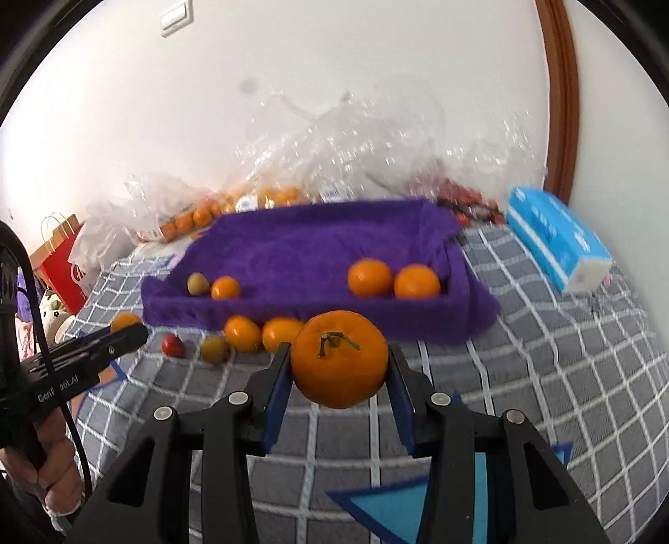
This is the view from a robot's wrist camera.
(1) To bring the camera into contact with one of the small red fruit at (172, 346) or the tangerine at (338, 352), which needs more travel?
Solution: the small red fruit
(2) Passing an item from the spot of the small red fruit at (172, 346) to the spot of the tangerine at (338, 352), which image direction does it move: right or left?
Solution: right
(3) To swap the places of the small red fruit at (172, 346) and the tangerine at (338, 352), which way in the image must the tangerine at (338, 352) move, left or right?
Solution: left
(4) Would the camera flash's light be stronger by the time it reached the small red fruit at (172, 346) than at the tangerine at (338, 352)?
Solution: no
